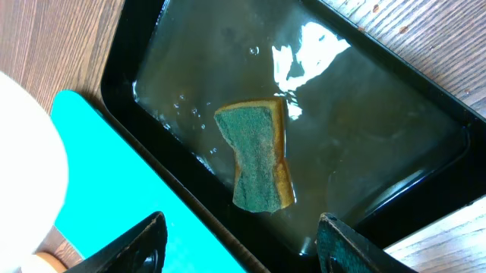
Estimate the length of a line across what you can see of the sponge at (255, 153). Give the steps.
Actual span ~ 9.6 cm
Endpoints: (248, 101), (263, 211)
Span in pixels = sqrt((263 - 248)**2 + (211 - 101)**2) = 111 px
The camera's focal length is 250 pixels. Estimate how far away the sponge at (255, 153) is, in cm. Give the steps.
Distance = focal length * actual span / span in pixels = 250 * 9.6 / 111 = 21.6 cm
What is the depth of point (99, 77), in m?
0.305
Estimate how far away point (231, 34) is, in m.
0.206
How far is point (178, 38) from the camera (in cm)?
23.1
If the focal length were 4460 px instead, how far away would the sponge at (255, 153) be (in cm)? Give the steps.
Distance = focal length * actual span / span in pixels = 4460 * 9.6 / 111 = 385.7 cm
